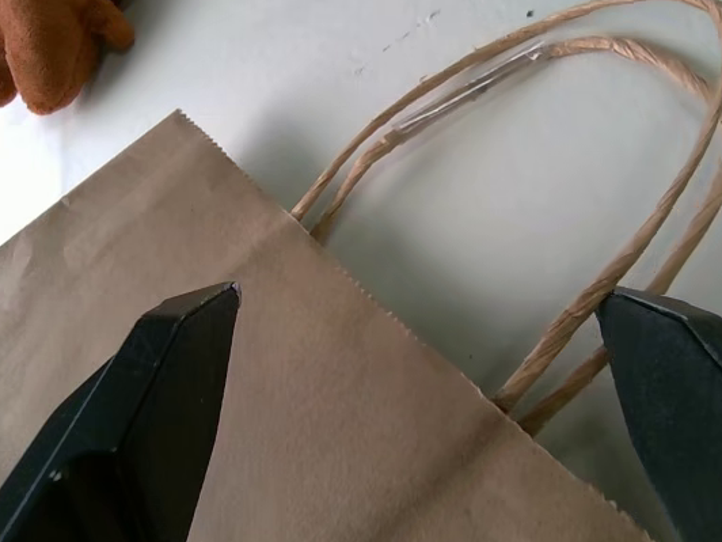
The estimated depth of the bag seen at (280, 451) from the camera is 11.7 cm.
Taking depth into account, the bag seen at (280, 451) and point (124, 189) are 10.6 cm apart.
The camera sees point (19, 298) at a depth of 17.0 cm.
